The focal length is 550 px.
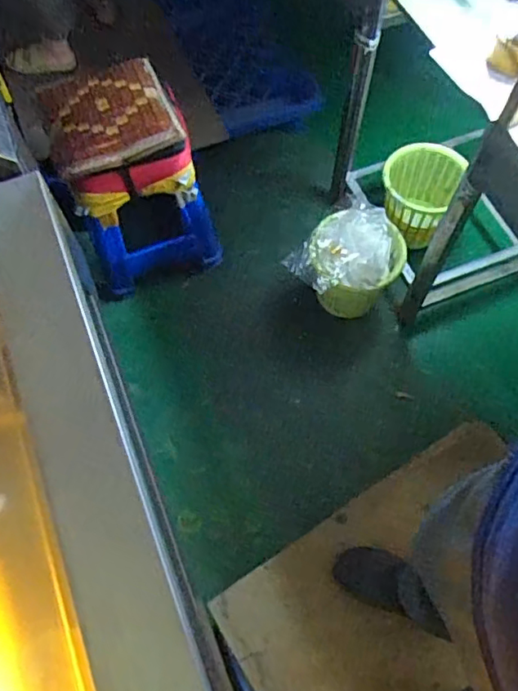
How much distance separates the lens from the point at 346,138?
1634mm

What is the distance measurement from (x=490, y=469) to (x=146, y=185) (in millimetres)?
1100

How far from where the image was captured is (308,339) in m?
1.68

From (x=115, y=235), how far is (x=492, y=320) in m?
1.10

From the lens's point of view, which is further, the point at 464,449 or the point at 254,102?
the point at 254,102

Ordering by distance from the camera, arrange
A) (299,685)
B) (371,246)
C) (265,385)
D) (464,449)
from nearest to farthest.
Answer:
(299,685) → (464,449) → (371,246) → (265,385)

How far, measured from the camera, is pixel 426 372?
163.6 cm

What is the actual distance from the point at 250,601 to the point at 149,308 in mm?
843

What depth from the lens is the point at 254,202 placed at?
76.81 inches

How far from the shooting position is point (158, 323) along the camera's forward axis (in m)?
1.62

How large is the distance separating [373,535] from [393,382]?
0.50 meters

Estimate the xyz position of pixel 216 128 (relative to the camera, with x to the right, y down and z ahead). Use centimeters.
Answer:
(-14.6, -73.6, 187.6)

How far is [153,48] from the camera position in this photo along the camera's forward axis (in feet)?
6.03

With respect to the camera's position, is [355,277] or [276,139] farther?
[276,139]

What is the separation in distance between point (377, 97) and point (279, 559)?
1.23m

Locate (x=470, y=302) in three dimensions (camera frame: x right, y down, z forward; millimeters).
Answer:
(619, -126, 1621)

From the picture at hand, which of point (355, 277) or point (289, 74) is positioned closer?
point (355, 277)

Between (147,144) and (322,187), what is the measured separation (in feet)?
2.31

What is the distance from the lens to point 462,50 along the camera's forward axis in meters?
1.04

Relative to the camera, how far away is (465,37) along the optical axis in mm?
1025

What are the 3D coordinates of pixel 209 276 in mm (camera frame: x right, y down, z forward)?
(-149, -208, 1665)

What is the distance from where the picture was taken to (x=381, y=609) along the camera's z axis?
1208 mm

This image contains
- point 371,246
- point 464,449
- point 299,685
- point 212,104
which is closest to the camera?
point 299,685
